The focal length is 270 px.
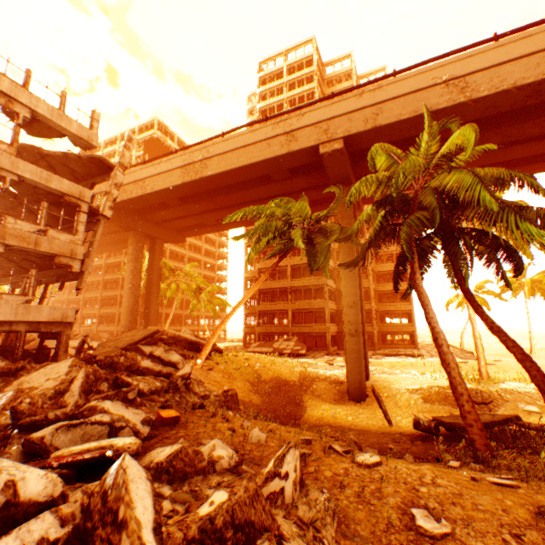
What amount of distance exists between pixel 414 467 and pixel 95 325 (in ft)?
179

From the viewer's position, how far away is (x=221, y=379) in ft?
50.2

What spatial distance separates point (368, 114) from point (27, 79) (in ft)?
59.7

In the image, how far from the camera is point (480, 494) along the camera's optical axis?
4445 millimetres

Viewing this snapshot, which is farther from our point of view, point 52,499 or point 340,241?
point 340,241

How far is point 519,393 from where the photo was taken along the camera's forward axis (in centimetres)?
1656

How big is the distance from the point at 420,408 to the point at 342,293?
853 cm

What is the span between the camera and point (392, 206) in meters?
12.5

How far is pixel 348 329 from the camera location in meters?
19.6

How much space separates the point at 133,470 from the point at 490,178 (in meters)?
14.0

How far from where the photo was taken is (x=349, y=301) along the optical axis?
19938 millimetres

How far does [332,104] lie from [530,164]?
17.1 m

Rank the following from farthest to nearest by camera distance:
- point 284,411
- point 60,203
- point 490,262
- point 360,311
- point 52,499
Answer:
point 360,311 → point 284,411 → point 60,203 → point 490,262 → point 52,499

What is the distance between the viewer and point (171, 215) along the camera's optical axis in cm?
3120

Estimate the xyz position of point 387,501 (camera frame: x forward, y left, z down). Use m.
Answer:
(4.08, -1.72, 3.43)

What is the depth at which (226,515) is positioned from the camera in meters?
2.81

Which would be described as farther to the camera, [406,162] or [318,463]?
[406,162]

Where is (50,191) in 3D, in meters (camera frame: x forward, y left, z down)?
(12.76, 10.39, -3.81)

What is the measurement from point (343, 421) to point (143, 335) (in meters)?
12.3

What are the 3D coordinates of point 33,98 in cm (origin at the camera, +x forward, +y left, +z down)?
(1212, 1063, -775)

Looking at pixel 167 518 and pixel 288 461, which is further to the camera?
pixel 288 461

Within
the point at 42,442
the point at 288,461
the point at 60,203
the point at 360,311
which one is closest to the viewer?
the point at 288,461

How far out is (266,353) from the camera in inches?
1258
